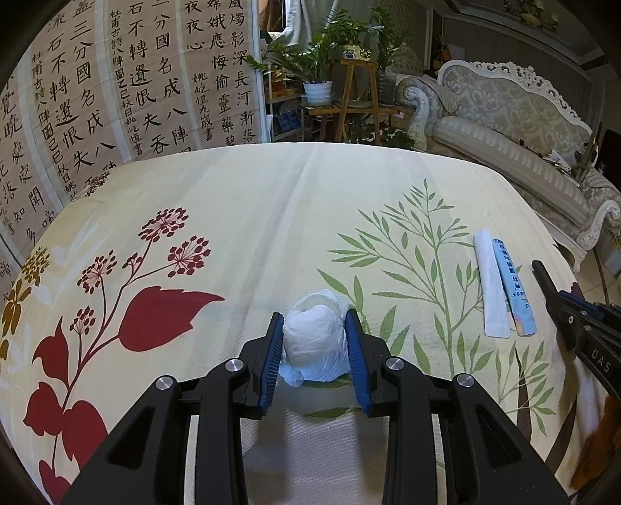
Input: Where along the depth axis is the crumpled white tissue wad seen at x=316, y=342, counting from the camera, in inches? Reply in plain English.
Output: It's roughly 4.0 inches from the lens.
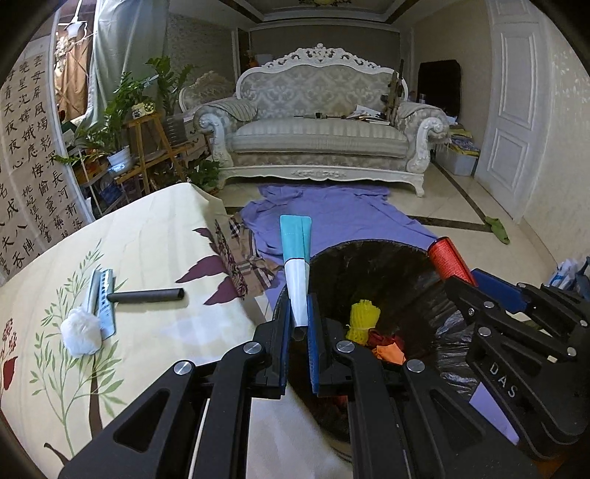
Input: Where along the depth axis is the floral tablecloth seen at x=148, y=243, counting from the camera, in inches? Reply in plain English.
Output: It's roughly 9.3 inches from the lens.
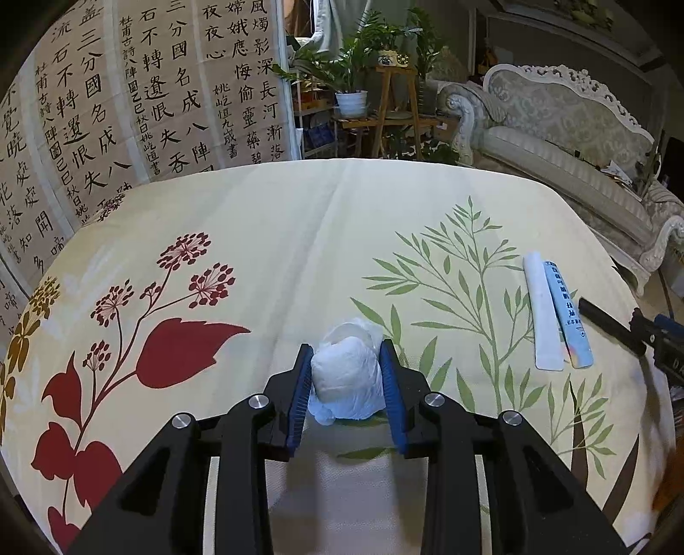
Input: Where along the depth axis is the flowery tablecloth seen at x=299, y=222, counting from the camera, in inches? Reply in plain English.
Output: It's roughly 8.8 inches from the lens.
